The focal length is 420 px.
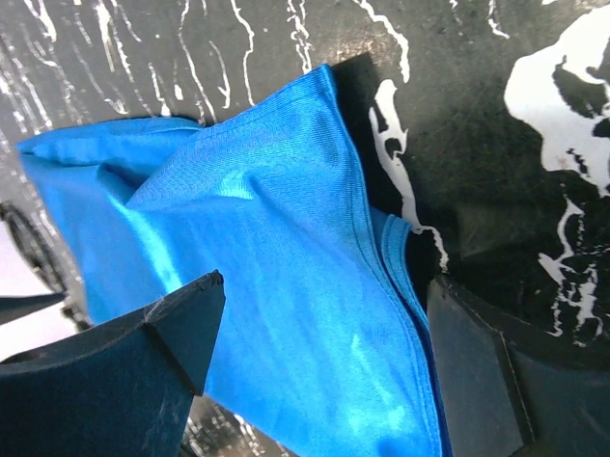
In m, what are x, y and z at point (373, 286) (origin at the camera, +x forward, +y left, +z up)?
(0.165, -0.027, -0.023)

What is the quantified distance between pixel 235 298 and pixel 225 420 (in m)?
0.223

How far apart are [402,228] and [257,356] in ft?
0.570

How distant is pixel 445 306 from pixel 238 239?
0.130 metres

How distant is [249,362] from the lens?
11.53 inches

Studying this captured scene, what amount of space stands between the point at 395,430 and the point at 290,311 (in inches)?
3.15

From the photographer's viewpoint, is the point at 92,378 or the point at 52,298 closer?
the point at 92,378

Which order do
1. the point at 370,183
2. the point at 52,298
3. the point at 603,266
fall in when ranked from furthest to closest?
the point at 52,298 > the point at 370,183 > the point at 603,266

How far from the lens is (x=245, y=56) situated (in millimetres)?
166

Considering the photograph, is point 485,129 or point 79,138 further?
point 79,138

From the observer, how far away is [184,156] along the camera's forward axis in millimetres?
208

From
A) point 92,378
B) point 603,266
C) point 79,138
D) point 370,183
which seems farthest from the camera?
point 79,138

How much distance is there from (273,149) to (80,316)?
696 mm

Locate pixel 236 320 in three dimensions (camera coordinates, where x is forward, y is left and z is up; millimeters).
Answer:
(274, 43, -59)

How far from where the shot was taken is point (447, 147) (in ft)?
0.399

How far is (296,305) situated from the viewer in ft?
0.703

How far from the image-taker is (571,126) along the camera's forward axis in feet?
0.313

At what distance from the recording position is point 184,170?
21.0cm

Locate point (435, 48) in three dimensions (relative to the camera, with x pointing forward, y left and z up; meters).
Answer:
(0.111, -0.036, 0.049)

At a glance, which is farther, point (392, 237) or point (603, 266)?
point (392, 237)

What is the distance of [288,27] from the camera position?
0.145m

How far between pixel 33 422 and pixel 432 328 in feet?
0.363

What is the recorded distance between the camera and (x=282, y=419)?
291 millimetres
